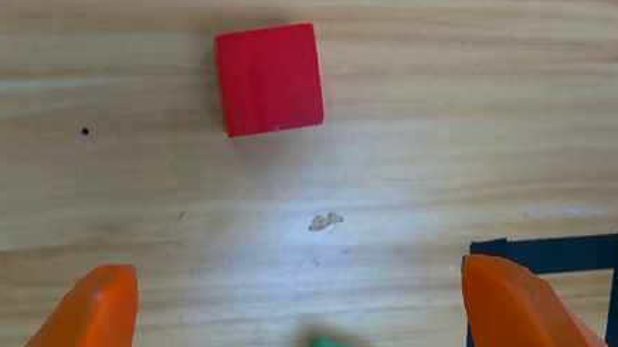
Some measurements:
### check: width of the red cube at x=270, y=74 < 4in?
yes

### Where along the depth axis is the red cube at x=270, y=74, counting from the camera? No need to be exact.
9in

